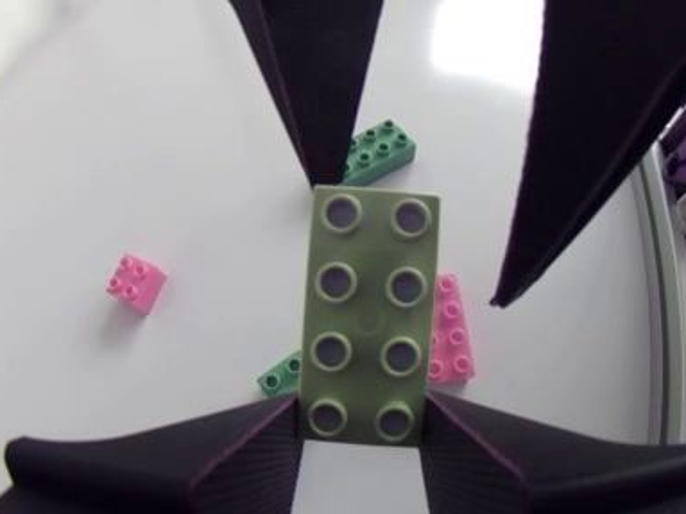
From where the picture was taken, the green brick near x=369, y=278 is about 95 millimeters away.
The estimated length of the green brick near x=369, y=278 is 61 millimeters.
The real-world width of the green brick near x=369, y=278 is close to 29 millimeters.
